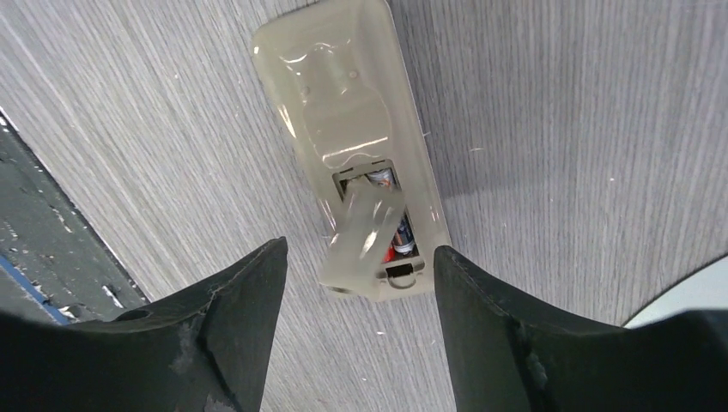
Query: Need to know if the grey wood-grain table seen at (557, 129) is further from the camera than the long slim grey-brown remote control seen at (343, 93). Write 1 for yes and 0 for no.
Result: 1
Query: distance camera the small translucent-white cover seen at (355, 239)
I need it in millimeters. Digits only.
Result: 150
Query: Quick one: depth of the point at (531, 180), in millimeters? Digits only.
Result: 164
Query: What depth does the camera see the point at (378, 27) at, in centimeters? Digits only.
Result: 11.8
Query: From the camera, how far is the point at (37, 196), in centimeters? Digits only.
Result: 18.1
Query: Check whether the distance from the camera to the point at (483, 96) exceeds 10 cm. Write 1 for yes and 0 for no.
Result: 1
